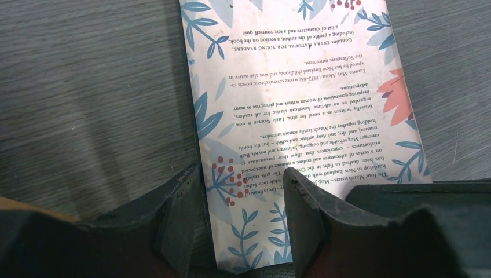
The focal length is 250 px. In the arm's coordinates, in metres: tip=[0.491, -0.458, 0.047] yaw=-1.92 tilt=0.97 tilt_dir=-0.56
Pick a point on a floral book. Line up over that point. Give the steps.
Floral book: pixel (302, 103)
Going straight down, the gripper lands at: (241, 170)
Offset right in the picture ~ 0.036 m
Offset up in the picture ~ 0.041 m
Picture right, in the arm's axes = (cos(yaw), sin(yaw)) = (cos(-1.92), sin(-1.92)) = (-0.342, -0.940)
Picture up, in the arm's axes = (-sin(yaw), cos(yaw)) = (0.940, -0.342)
Move = offset right * picture right + offset up * picture up = 0.036 * (-0.342, -0.940) + 0.041 * (0.940, -0.342) = (0.026, -0.048) m
Goal = tip + move = (0.491, -0.458) + (0.026, -0.048) = (0.517, -0.506) m
Distance to move = sqrt(0.026**2 + (-0.048)**2) = 0.055 m
Lined up before the move (within 0.02 m)? 0.055 >= 0.02, so no
